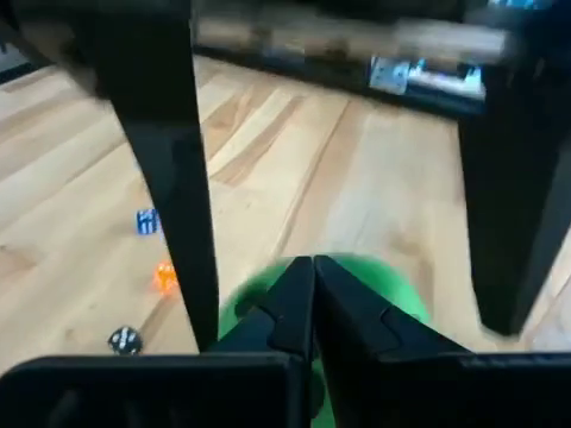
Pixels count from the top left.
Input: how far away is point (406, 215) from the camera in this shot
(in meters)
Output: 0.359
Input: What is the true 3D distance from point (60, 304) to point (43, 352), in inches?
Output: 1.3
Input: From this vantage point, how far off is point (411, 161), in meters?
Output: 0.441
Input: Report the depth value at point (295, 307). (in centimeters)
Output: 7.5
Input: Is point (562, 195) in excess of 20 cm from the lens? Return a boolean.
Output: False
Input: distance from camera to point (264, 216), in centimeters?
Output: 32.9
